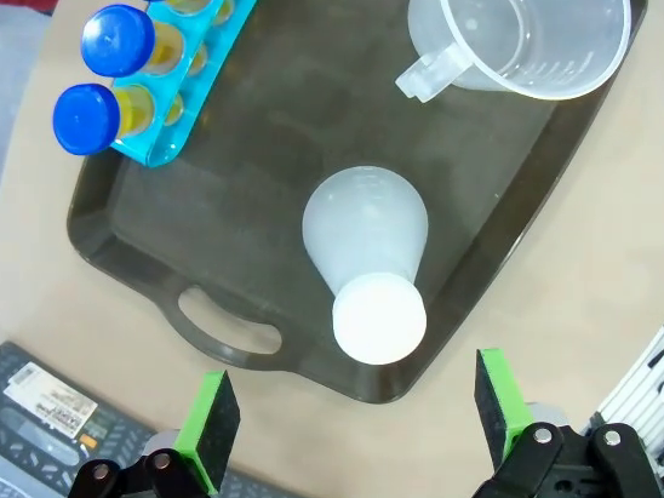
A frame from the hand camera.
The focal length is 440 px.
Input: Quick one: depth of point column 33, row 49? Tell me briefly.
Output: From the lens, point column 33, row 49 is about 1072 mm away.
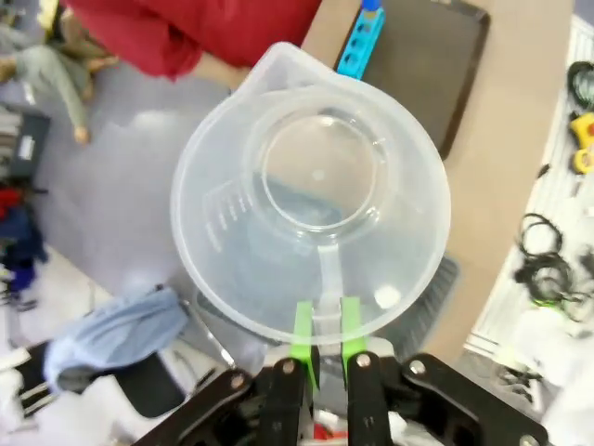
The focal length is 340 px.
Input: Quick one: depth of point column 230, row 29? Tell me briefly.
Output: From the lens, point column 230, row 29 is about 598 mm away.
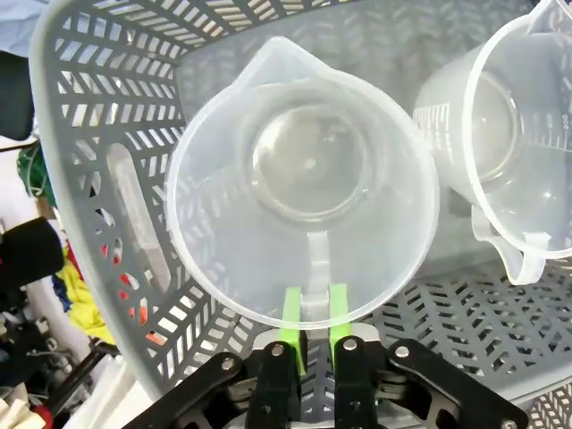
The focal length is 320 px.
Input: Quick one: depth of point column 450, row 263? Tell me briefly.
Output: From the lens, point column 450, row 263 is about 221 mm away.
